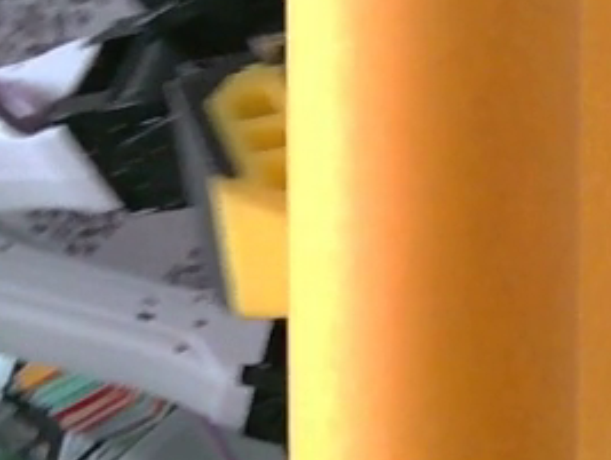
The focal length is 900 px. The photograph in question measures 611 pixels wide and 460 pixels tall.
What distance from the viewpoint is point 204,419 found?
878 millimetres

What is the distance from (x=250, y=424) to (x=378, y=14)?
47.6 centimetres

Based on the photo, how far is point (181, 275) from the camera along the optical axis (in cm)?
85.9

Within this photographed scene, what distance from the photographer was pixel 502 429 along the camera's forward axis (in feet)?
0.17

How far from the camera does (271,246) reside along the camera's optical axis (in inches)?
7.48

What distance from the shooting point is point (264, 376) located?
0.50 metres

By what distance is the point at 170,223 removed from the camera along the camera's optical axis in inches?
32.70

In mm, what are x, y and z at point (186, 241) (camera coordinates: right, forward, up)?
(-106, 844, -10)

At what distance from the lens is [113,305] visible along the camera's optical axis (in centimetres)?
51.2

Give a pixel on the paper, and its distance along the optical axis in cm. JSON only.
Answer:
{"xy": [431, 197], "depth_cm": 5.2}

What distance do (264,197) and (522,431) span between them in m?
0.14

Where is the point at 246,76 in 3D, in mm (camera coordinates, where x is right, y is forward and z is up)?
(-14, 220, 37)

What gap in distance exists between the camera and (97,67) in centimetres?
37.6
